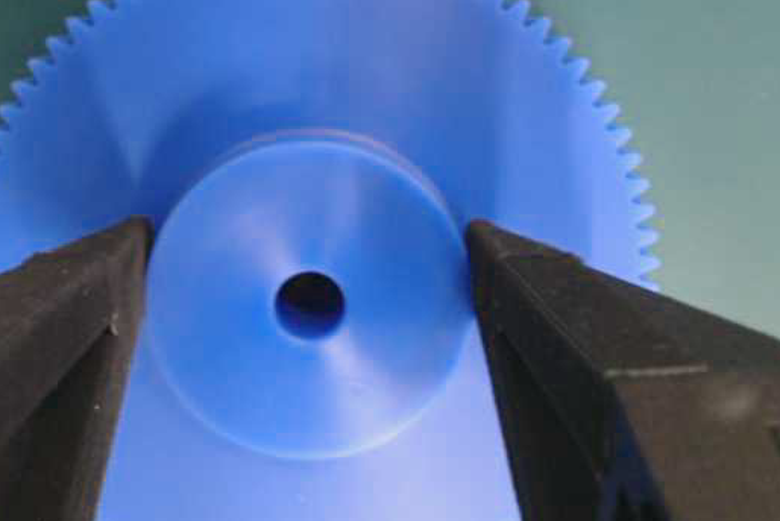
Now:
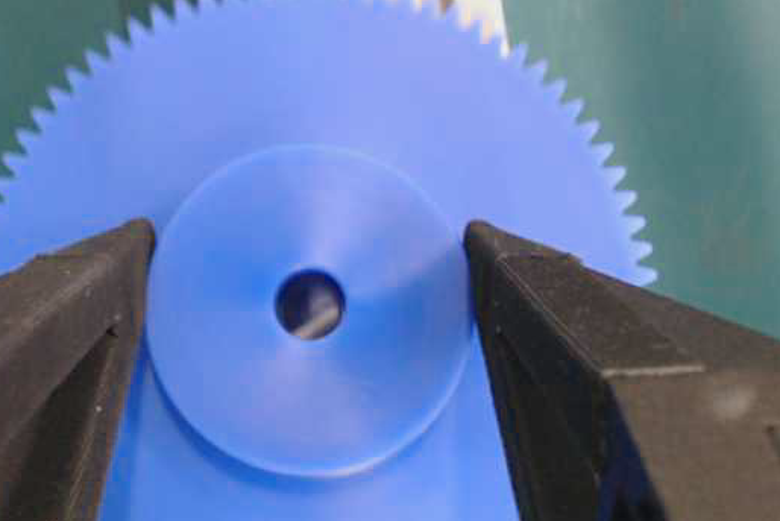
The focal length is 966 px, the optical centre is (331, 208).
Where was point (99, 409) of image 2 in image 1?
moved
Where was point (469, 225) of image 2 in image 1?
moved
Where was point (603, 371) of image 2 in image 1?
on the gripper
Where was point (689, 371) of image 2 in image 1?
on the gripper
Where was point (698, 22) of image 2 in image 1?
out of view
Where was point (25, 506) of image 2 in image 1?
on the gripper
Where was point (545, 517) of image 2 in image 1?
on the gripper
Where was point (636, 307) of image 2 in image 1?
on the gripper
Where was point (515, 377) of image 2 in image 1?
on the gripper
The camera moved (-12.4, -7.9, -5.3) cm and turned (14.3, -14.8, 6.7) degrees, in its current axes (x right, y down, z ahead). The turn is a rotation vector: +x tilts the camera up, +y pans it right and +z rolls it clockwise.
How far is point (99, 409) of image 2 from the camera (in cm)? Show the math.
Same point in image 1: it moved, so can't triangulate
Depth by eye ≈ 14.2 cm
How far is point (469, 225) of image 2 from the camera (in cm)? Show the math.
Same point in image 1: it moved, so can't triangulate
Depth by eye ≈ 16.2 cm
